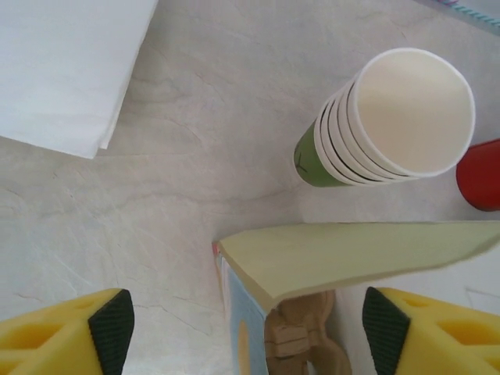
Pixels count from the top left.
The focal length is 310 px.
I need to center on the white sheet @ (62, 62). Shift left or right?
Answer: Left, no doubt.
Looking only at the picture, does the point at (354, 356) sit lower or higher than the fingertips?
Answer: In the picture, the point at (354, 356) appears lower than the fingertips.
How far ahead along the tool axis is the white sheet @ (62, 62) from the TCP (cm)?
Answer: The white sheet @ (62, 62) is 22.8 centimetres ahead.
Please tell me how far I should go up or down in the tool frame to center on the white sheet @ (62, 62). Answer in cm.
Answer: Go 5.5 centimetres up.
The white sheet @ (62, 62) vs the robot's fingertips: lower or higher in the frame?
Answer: The white sheet @ (62, 62) is higher in the frame.
